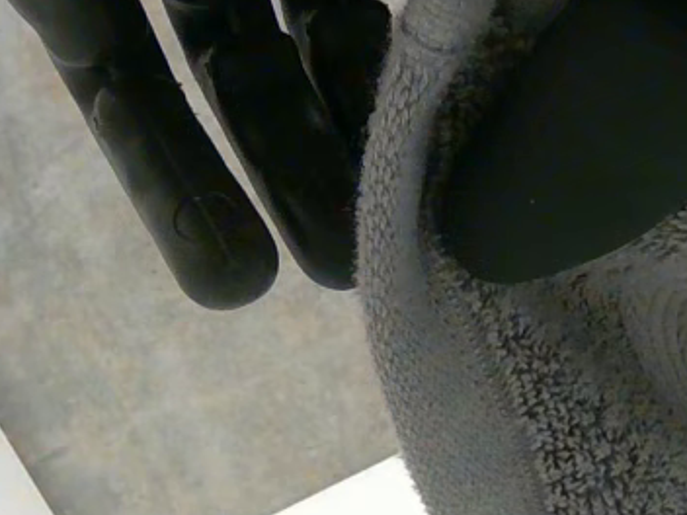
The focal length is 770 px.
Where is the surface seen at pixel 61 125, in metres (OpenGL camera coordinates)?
(-0.226, 0.106, -0.653)

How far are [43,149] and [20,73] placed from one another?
0.201 feet

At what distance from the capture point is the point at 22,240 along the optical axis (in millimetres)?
661

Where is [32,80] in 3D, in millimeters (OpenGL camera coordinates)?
(-246, 140, -648)

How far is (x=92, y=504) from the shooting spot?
69.0 cm

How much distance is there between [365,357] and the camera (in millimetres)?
691

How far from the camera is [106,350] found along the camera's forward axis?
0.675m

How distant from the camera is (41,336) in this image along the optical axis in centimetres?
67.1

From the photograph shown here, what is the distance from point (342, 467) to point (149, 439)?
17.2cm

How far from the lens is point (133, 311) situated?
2.209ft

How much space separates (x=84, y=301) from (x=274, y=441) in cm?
20.2

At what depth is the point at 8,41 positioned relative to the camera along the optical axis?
644mm

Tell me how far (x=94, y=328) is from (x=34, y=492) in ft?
0.479

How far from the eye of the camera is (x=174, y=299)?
2.212ft
